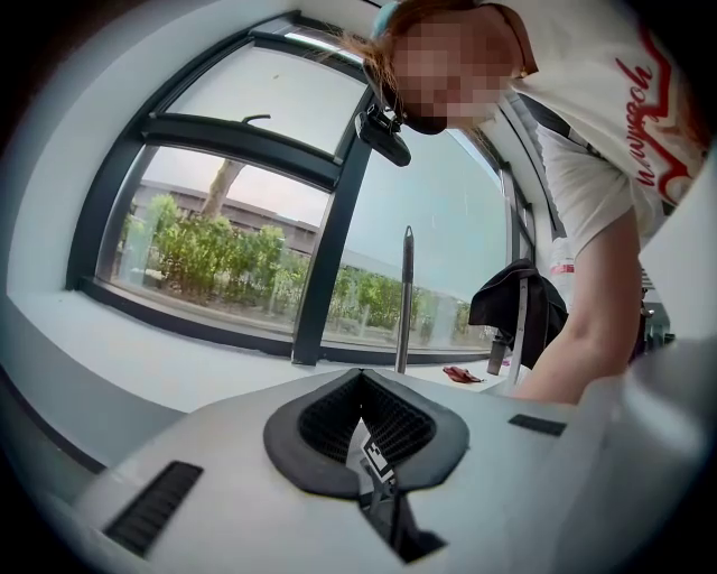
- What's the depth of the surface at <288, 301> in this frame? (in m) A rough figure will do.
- 0.55 m or so.
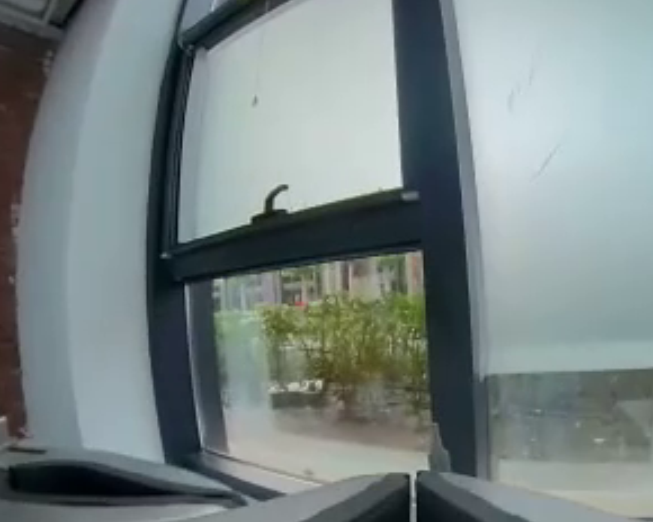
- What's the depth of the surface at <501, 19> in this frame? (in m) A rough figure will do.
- 0.61 m or so.
